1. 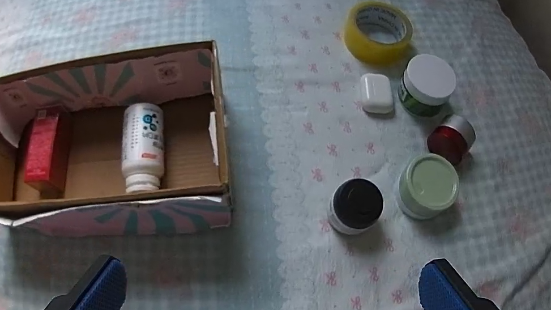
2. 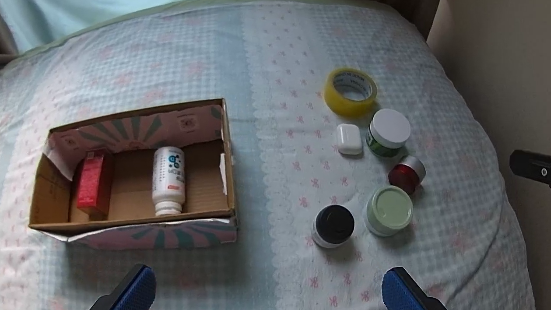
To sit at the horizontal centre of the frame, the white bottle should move right.
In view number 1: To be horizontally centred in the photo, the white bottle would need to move right.
